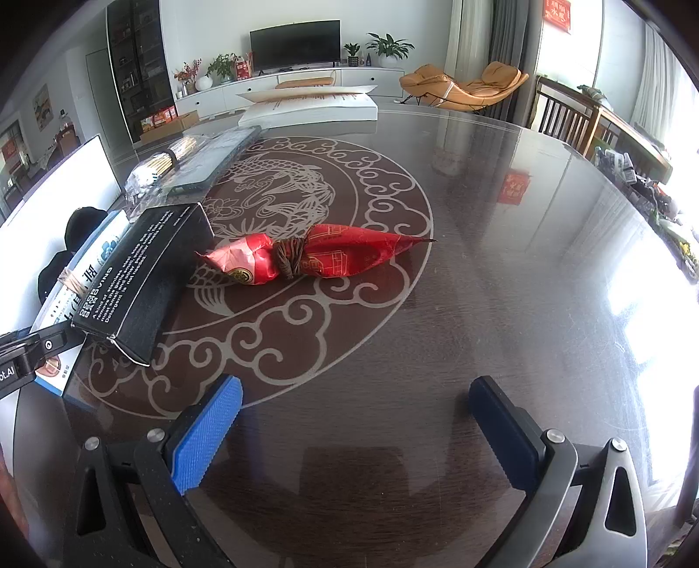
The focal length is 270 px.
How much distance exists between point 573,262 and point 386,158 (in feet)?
0.69

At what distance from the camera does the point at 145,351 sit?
0.11 m

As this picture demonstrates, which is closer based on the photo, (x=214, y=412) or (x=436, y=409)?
(x=214, y=412)

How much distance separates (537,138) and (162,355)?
680 millimetres

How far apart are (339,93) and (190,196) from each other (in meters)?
0.32

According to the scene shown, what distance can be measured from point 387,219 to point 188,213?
0.14 m

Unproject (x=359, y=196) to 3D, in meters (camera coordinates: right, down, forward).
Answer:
(0.005, -0.085, 0.210)

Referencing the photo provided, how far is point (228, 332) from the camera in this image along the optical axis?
13.7 centimetres

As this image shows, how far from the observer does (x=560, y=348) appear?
12.8 cm

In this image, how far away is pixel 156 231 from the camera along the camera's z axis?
0.447 feet

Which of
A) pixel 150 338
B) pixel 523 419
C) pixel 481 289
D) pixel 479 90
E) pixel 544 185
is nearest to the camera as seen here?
pixel 523 419

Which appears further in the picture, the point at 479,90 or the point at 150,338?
the point at 479,90

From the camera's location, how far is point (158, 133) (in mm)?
1865

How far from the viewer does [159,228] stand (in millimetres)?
138

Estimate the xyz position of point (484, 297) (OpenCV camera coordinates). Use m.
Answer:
(0.080, -0.002, 0.151)

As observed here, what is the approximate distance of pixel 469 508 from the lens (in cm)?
8.4

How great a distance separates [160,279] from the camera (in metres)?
0.12

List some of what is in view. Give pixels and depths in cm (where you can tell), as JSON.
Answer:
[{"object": "red wrapped packet", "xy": [315, 258], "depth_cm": 14.2}, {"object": "round table", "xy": [503, 271], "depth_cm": 16.3}, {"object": "black box", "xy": [144, 275], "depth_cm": 11.4}, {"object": "blue-and-white box", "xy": [83, 280]}]
